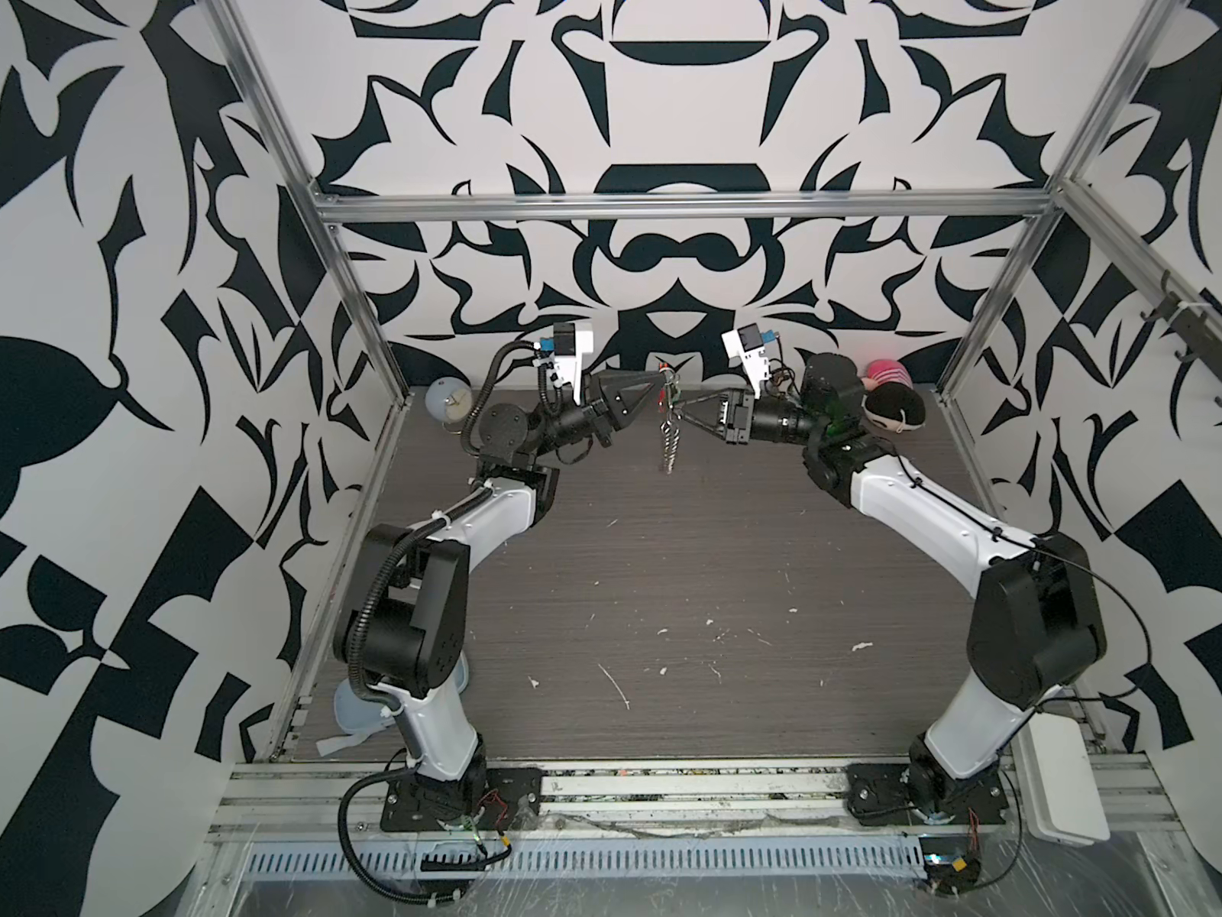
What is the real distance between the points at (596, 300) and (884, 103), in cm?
57.2
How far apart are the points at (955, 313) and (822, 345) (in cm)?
26.0
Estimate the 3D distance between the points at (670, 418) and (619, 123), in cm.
49.1
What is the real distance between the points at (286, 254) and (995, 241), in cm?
118.7
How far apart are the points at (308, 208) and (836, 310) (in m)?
0.958
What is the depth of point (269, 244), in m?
0.888
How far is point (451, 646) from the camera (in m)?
0.524
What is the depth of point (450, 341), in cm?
118.6
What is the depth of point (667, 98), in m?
0.848
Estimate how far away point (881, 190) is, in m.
0.967
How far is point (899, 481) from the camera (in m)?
0.602
